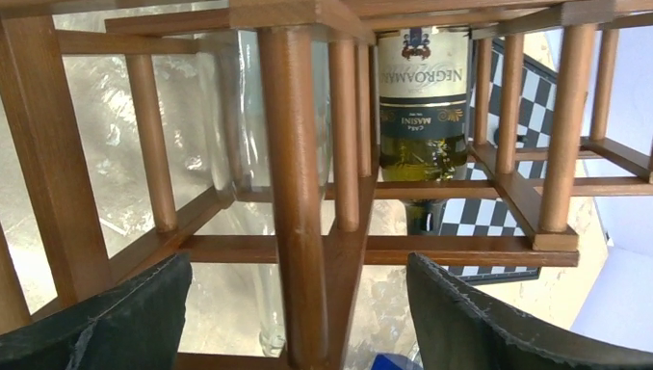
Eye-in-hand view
What distance is there between the spot at (624,301) and the labelled green bottle @ (424,100)?
[A] 52.3 cm
[B] 87.6 cm
-> B
Guess how far the labelled green bottle @ (424,100) is from the lens.
[A] 67.0 cm
[B] 31.8 cm
[C] 46.2 cm
[D] 21.9 cm
-> B
How far away from the viewer does the spot at (578,68) sit?
[A] 8.3 cm
[B] 18.1 cm
[C] 39.6 cm
[D] 3.8 cm
-> B
Seen from the camera, which is farther off, the spot at (534,287) or the spot at (244,250)?
[A] the spot at (244,250)
[B] the spot at (534,287)
-> B
How far does the camera sit from the spot at (398,162)?
[A] 50.6 cm
[B] 34.3 cm
-> B
